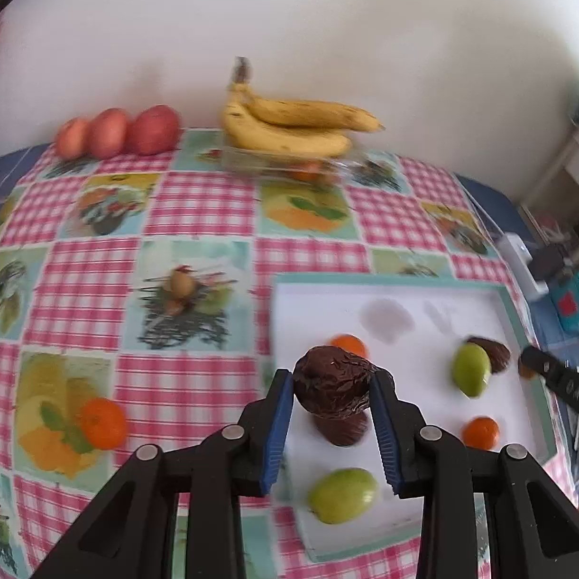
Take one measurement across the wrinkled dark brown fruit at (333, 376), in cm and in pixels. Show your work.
Real size ≈ 3.2 cm
Edge pixels: (326, 418), (338, 347)
Size in pixels = √((338 − 326)² + (418 − 347)²) = 72 px
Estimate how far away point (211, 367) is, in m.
0.216
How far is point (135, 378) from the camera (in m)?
0.190
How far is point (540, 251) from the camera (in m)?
0.354
